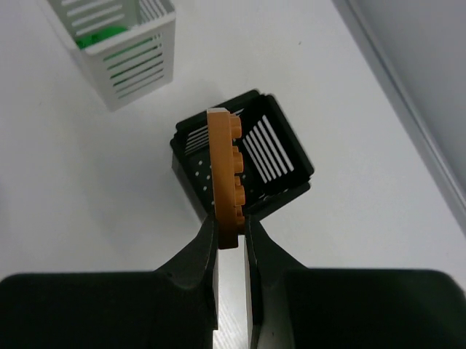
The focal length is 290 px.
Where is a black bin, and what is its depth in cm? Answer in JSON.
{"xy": [279, 170], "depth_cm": 25.5}
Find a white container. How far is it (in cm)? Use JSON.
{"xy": [128, 65], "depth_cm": 23.0}
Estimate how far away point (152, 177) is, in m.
0.287
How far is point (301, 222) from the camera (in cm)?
31.9
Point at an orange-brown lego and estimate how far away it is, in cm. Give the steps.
Location: (223, 123)
Endpoints: (223, 108), (233, 247)
Size in pixels = √((233 − 223)² + (247 − 108)²) = 139 px
Physical size ≈ 6.3 cm
Distance = focal length × physical size ÷ size in pixels = 290 × 6.3 ÷ 139 = 13.1 cm
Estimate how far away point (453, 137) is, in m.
0.385
